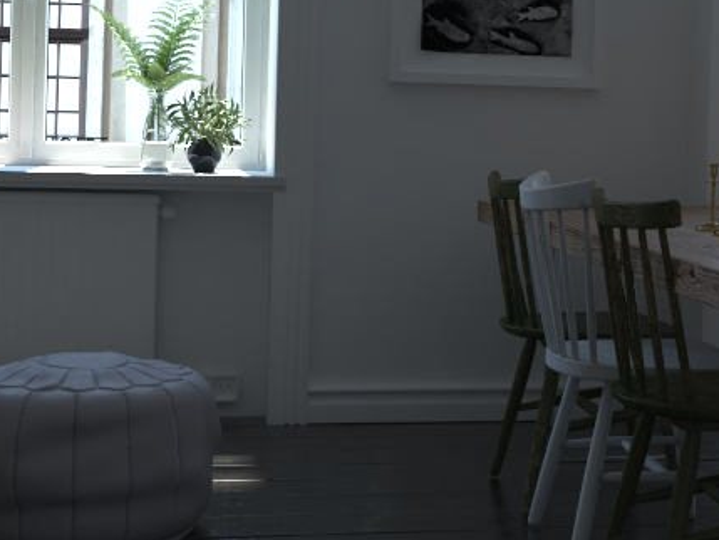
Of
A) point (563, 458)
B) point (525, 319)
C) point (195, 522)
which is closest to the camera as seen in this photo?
point (195, 522)

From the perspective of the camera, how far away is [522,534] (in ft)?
11.4

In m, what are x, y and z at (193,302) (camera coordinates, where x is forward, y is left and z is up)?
(4.74, 0.52, -0.10)

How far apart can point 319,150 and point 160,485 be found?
63.2 inches

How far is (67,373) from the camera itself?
335 cm

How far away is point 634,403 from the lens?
2.77 metres

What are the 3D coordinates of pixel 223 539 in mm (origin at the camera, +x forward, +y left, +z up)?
(3427, 300, -601)

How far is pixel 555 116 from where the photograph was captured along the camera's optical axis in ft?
15.4

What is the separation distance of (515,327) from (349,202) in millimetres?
1083

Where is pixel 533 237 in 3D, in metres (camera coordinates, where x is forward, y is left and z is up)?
(3.28, -0.39, 0.07)

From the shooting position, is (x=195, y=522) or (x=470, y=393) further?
(x=470, y=393)

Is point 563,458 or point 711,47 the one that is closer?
point 563,458

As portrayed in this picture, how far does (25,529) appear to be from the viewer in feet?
10.6

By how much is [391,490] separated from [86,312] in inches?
49.6

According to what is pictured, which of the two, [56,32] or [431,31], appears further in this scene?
[56,32]

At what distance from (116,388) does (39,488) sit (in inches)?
10.2

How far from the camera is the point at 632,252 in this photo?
9.48 feet

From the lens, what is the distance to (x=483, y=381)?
4.76 metres

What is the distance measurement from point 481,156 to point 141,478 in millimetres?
1846

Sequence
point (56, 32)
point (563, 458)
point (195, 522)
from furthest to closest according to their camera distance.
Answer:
1. point (56, 32)
2. point (563, 458)
3. point (195, 522)

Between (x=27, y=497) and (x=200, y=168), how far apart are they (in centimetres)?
172

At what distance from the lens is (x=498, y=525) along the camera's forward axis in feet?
11.6

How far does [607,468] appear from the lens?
4129mm
